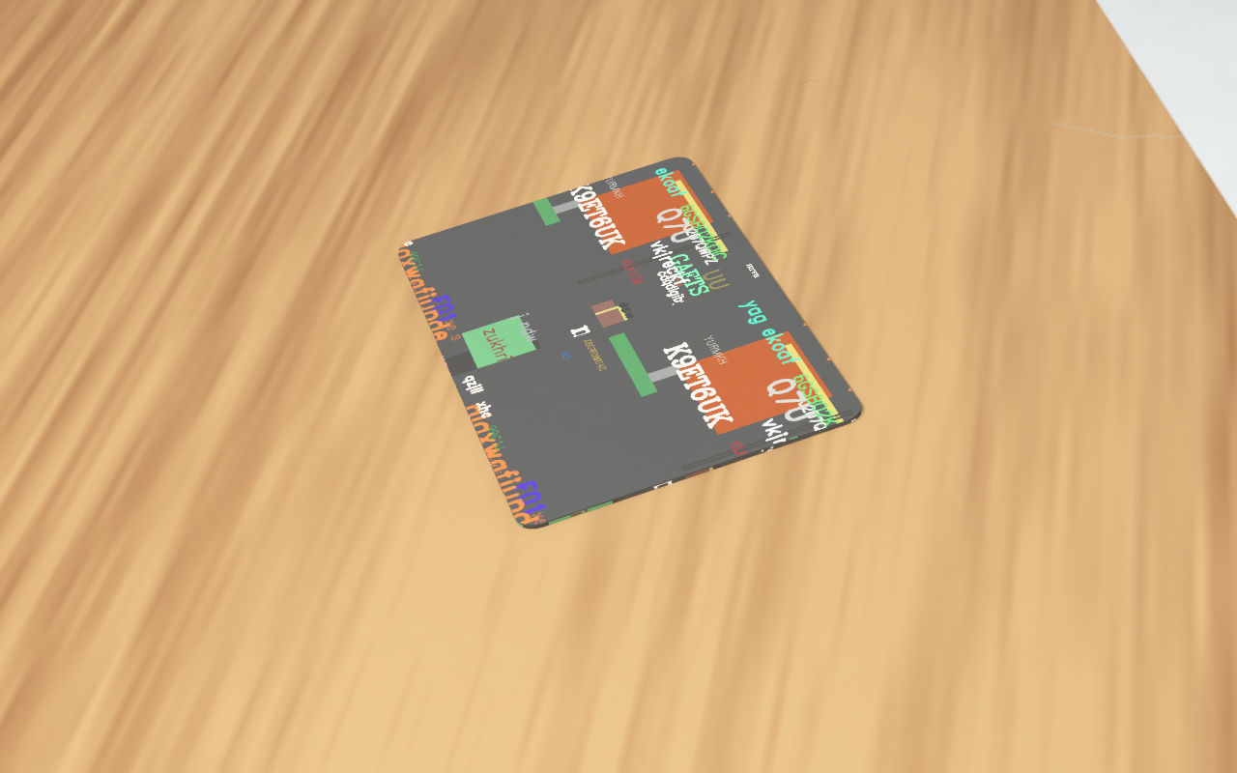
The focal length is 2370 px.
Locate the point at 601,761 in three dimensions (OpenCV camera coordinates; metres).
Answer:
(-0.002, 0.048, 0.303)

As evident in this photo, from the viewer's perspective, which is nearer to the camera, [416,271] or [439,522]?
[439,522]

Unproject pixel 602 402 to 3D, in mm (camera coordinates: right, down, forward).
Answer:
(-2, 2, 363)

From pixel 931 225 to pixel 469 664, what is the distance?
116mm

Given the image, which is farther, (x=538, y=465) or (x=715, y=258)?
(x=715, y=258)

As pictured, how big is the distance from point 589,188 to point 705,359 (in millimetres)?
59

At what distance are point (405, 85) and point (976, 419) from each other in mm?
161

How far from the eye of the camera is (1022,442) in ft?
1.11

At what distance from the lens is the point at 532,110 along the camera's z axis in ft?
1.45

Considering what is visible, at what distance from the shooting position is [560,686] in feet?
1.03

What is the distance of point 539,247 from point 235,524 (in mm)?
77

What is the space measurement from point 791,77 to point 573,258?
64mm

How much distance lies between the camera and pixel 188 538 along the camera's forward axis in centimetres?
35.6

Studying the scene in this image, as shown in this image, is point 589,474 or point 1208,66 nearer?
point 589,474

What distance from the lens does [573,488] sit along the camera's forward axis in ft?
1.14

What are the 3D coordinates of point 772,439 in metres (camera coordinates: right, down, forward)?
(0.023, 0.008, 0.348)

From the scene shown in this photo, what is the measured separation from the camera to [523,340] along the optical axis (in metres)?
0.38

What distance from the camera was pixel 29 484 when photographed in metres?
0.38

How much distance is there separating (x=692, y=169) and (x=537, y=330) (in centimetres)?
5.0

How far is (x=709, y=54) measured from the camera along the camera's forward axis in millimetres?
447

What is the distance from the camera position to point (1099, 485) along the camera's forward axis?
328 millimetres
